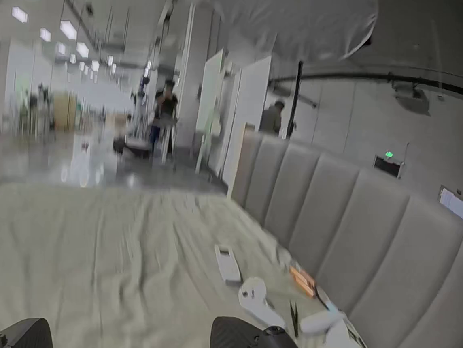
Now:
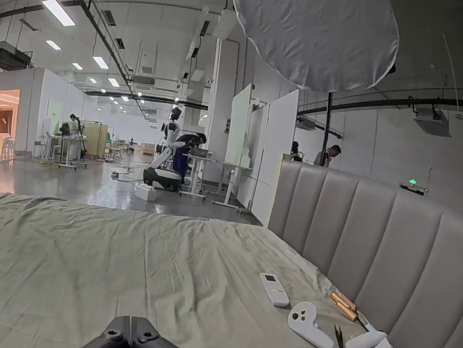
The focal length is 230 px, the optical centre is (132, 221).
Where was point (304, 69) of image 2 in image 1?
[271, 37]
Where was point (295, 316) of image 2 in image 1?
[245, 294]
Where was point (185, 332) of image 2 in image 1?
[128, 311]
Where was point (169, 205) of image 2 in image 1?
[139, 175]
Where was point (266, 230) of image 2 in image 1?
[229, 200]
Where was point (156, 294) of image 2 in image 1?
[103, 274]
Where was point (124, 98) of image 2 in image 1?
[94, 65]
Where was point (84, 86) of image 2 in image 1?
[52, 56]
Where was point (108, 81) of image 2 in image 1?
[77, 49]
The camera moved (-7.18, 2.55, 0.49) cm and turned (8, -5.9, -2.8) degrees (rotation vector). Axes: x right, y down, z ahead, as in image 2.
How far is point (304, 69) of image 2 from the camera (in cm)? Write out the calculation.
In image 1: (271, 37)
Lens distortion: too large to triangulate
Depth by eye: about 76.9 cm
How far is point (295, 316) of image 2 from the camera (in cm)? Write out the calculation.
In image 1: (245, 294)
Lens distortion: too large to triangulate
Depth by eye: about 38.6 cm
